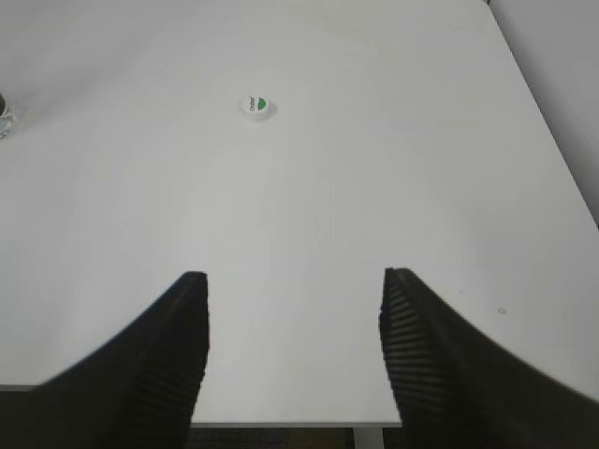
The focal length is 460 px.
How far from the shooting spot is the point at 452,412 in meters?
0.07

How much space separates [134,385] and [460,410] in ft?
0.17

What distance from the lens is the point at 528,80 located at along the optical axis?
621 mm

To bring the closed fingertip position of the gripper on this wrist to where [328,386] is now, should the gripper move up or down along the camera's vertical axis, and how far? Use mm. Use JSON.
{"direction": "down", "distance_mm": 106}

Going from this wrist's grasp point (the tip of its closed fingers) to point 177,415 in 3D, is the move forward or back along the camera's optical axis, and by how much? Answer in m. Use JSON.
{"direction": "back", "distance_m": 0.027}

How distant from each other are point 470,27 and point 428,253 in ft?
1.31

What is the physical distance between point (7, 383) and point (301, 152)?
1.035 feet

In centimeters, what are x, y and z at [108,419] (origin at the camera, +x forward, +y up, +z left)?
(6.1, -2.8, 2.6)

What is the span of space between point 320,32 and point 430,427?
601 millimetres

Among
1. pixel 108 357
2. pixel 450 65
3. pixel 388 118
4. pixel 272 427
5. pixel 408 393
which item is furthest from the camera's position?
pixel 450 65

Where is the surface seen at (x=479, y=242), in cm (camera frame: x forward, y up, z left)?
(42.8, -3.3, -16.5)

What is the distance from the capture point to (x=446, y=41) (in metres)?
0.63

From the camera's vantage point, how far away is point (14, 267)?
374mm

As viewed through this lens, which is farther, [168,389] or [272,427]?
[272,427]

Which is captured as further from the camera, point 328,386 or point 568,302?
point 568,302

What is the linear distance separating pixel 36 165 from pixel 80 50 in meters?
0.19

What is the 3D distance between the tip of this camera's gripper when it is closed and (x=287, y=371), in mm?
242

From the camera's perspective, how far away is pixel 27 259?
0.38 metres

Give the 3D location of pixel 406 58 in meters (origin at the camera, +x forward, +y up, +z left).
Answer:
(0.599, 0.194, -0.136)

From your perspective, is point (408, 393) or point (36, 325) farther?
point (36, 325)

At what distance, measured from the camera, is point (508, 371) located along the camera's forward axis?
74 mm

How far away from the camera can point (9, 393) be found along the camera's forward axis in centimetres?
32.5

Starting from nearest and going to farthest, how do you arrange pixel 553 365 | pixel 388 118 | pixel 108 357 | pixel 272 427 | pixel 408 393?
pixel 108 357, pixel 408 393, pixel 272 427, pixel 553 365, pixel 388 118

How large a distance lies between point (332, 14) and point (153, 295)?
47.1 cm

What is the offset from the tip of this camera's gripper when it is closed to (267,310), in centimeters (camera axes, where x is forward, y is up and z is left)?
(24.9, -5.7, 2.7)

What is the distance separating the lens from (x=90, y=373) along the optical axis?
74 mm

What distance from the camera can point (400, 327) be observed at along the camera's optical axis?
10.4 cm
